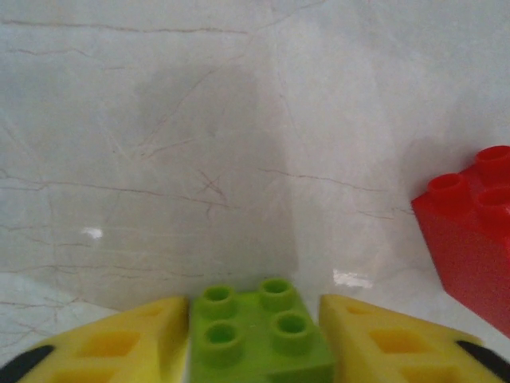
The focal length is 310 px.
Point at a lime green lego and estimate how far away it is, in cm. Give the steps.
Position in the image: (256, 339)
Edge pixels: (190, 330), (319, 330)
Span in the image = 319 − 190 = 129 px
Physical span ≈ 3.1 cm
Distance = focal length × physical span / span in the image = 310 × 3.1 / 129 = 7.4 cm
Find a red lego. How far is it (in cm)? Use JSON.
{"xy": [470, 235], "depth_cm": 7.7}
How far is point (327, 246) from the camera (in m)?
0.094
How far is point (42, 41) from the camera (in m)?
0.070
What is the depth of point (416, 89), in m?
0.087
